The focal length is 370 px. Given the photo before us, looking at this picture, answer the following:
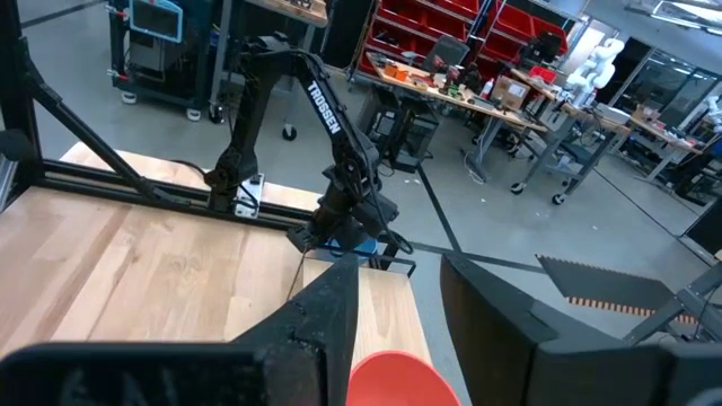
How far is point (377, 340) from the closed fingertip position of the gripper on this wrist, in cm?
46.5

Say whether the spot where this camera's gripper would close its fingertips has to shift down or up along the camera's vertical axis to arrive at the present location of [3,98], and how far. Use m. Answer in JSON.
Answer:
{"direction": "up", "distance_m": 0.198}

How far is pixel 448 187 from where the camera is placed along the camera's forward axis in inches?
130.54

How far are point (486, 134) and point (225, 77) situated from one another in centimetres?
250.9

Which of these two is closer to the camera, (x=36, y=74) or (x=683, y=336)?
(x=36, y=74)

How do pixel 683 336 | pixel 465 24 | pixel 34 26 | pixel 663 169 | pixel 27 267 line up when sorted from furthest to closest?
pixel 663 169 → pixel 465 24 → pixel 34 26 → pixel 683 336 → pixel 27 267

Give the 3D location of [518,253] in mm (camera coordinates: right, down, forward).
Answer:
(1213, 370, 2834)

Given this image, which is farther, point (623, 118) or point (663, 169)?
point (663, 169)

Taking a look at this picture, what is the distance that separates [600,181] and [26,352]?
6052 mm

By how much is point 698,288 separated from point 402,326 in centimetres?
243.0

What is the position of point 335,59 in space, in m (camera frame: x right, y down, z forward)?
(-0.352, -1.877, 4.644)

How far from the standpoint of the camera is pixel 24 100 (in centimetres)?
61.6

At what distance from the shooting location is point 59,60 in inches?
107.64

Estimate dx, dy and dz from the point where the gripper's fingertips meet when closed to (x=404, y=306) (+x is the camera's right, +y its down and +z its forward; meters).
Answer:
(0.059, 0.149, 0.500)

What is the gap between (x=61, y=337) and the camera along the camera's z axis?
52.7cm

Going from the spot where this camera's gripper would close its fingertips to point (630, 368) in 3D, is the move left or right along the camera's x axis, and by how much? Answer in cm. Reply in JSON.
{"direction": "right", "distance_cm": 1.9}

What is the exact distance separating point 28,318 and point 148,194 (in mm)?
309

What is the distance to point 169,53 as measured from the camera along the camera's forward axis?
261.4cm

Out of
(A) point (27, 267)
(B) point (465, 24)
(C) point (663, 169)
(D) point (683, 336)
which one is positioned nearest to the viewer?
(A) point (27, 267)

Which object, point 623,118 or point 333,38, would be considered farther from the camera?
point 333,38

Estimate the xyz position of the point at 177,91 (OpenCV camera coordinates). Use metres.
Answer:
(-1.426, -0.876, 2.778)

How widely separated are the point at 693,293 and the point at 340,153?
248.8 centimetres

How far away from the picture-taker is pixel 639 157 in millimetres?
5834

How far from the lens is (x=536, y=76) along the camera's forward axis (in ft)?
12.661

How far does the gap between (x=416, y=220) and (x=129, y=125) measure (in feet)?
6.839

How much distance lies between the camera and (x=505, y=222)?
10.340 feet

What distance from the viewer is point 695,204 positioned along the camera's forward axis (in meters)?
5.266
